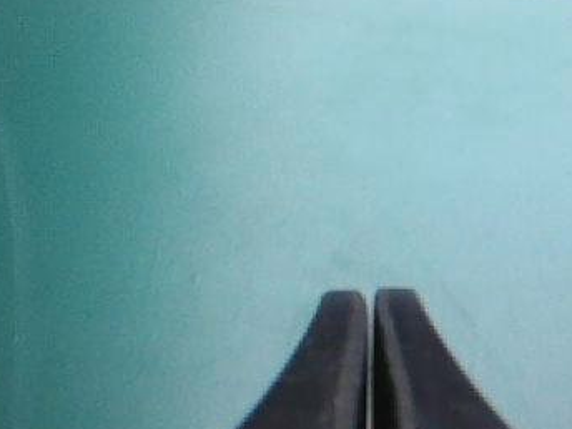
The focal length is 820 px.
Operator: Relative to the camera, is the spot at [64, 49] farther off than the spot at [69, 399]?
Robot: yes
Operator: Calculate the distance from the spot at [476, 148] to the spot at [564, 393]. I need it in m. Leave out the unit.
Robot: 0.148
Operator: Let me check the distance from the spot at [69, 399] to the spot at [486, 389]. I need it in m. Leave out the unit.
Robot: 0.192
